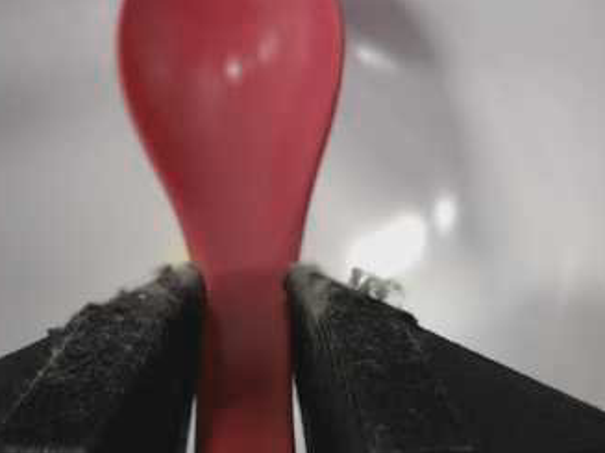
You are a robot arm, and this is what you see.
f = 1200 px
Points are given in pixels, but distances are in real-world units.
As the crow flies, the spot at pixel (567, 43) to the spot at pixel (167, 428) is 4 inches.
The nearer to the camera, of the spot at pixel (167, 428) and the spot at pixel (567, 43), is the spot at pixel (167, 428).
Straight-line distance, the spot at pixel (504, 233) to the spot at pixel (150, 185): 3 inches.
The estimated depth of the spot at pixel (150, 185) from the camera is 10 inches.
